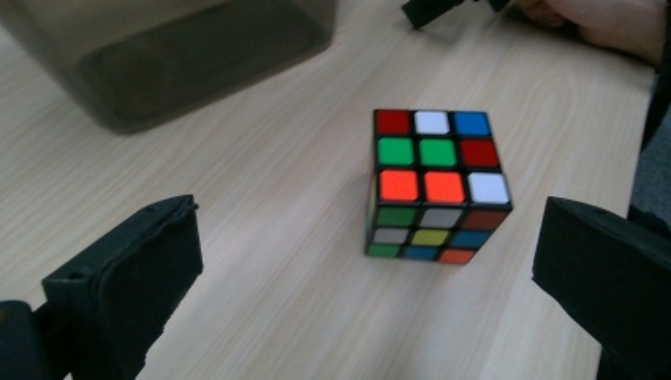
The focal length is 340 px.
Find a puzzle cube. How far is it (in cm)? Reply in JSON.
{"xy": [437, 187], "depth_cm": 14.3}
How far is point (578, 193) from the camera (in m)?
0.209
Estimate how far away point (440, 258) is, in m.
0.180
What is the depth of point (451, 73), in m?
0.271
